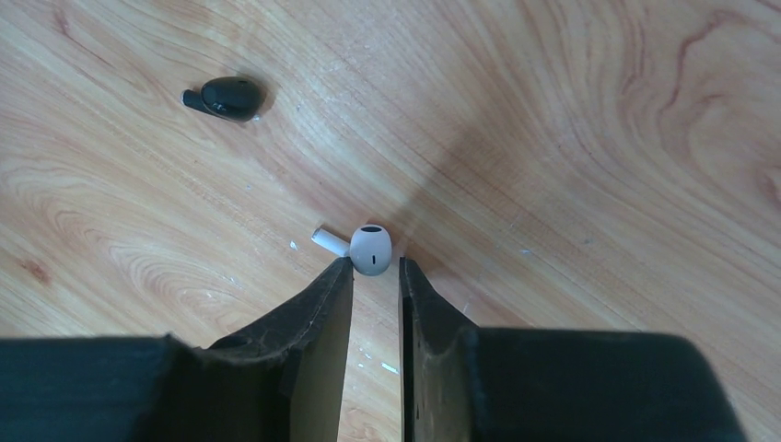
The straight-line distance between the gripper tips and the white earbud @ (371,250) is 0.009 m.
